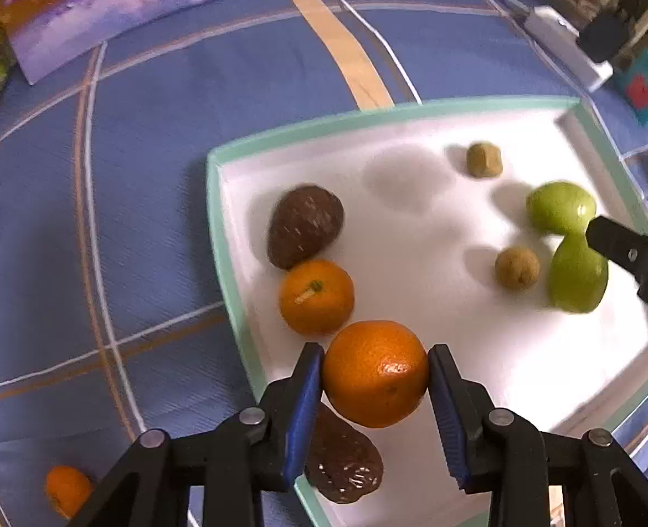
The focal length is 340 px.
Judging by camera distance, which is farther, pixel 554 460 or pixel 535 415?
pixel 535 415

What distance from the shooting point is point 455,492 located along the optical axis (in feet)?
0.479

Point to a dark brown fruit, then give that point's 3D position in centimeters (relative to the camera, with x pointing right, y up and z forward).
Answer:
(346, 467), at (0.7, -8.8, 12.7)

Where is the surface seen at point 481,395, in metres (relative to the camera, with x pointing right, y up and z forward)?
(0.041, -0.036, 0.079)

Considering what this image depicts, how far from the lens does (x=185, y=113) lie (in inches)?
7.98

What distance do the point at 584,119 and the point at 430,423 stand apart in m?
0.265

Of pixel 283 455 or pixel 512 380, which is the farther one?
pixel 512 380

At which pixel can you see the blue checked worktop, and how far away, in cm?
[155, 121], 20.1 cm

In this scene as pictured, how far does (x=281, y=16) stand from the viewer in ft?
0.780

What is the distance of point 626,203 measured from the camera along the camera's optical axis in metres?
0.188

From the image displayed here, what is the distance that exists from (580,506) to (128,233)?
22.9 centimetres

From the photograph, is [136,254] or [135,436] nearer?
[135,436]

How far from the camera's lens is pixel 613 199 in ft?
0.654

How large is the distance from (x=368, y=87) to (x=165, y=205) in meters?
0.154

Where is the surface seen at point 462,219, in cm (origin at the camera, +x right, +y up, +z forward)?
(8.3, 2.7, 19.1)

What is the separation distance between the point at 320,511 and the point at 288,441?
0.088m

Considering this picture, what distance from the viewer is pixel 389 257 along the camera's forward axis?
18.2cm

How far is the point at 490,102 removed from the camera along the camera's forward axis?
0.191 metres

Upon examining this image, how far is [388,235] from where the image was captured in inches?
7.32

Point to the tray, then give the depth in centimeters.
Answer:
(232, 298), 14.8 centimeters
